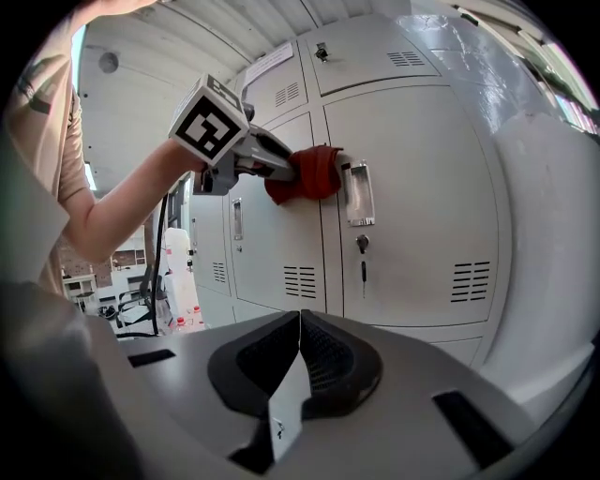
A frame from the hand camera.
Please tell me the depth of the locker door near <423, 169> as seen from the camera. In centimetres, please. 15.6 cm
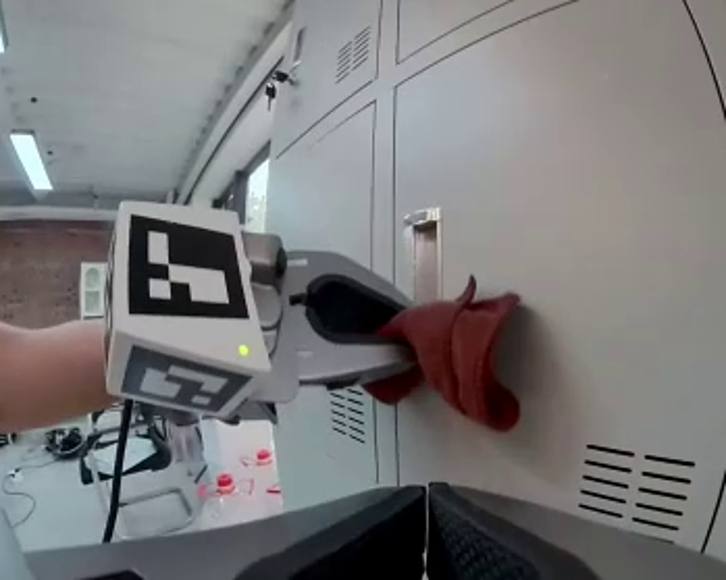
Please tell me the depth of the locker door near <593, 190> as seen from the camera. In centimetres, please. 15.5 cm
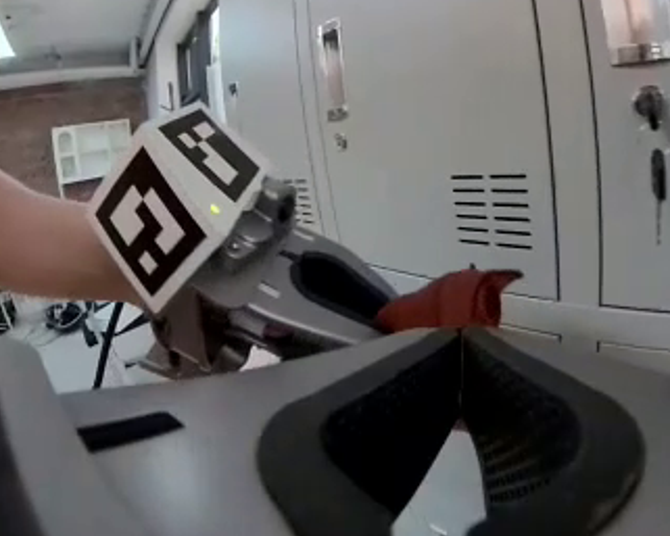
Please tell me the depth of the cloth near <445, 301> as seen from the camera. In centimetres, please. 14.7 cm
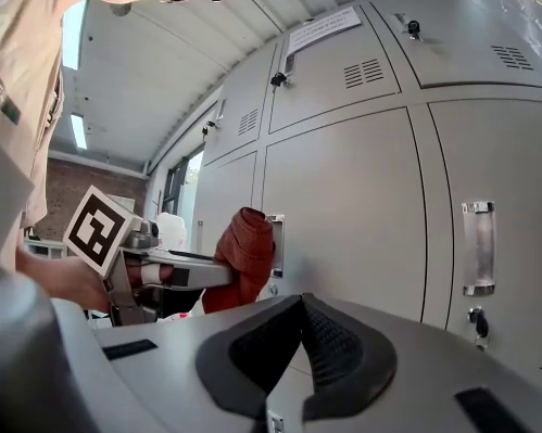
Please tell me the depth of pixel <213, 321> as seen from the camera. In centimetres, please. 7.5 cm
